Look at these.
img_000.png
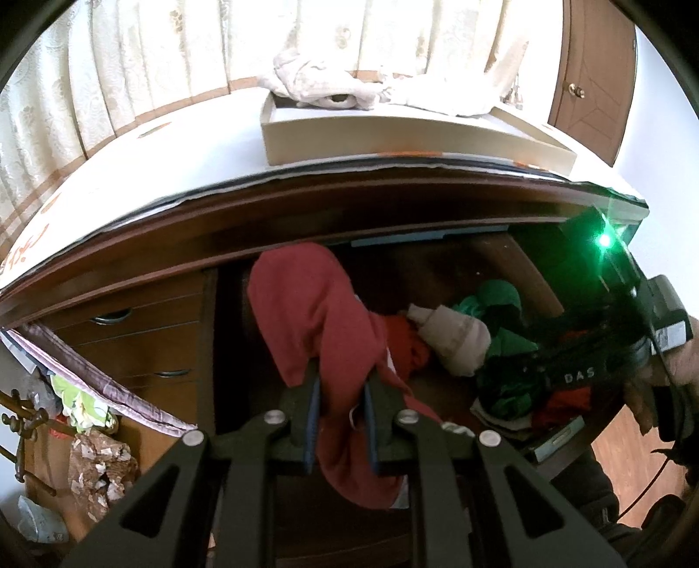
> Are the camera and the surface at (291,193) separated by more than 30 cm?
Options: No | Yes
No
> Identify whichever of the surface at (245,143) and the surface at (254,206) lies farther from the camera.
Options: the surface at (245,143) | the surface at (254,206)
the surface at (245,143)
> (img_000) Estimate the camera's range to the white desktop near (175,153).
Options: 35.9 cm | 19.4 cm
19.4 cm
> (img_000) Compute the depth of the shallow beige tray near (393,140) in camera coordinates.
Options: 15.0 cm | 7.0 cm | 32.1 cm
15.0 cm
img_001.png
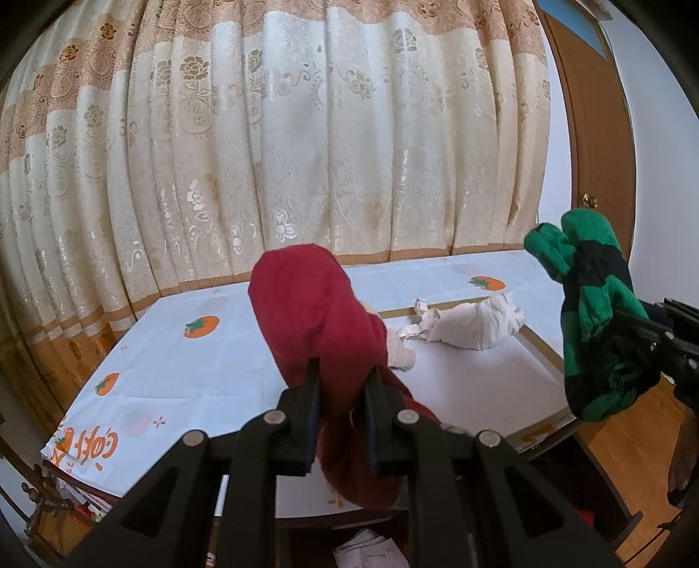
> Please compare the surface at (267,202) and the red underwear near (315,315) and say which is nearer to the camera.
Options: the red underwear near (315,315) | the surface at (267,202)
the red underwear near (315,315)
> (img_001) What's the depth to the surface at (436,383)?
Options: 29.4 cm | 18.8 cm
29.4 cm
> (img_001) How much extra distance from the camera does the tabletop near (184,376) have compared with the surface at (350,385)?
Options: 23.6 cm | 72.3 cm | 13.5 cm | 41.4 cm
23.6 cm
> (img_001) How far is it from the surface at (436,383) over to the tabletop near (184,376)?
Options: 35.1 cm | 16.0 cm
35.1 cm
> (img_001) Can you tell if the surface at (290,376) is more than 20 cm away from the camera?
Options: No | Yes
No
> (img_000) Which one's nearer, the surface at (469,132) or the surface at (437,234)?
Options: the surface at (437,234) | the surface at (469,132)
the surface at (469,132)
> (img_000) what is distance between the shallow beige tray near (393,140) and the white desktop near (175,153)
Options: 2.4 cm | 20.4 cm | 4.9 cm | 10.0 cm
20.4 cm
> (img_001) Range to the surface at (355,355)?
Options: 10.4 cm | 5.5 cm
10.4 cm
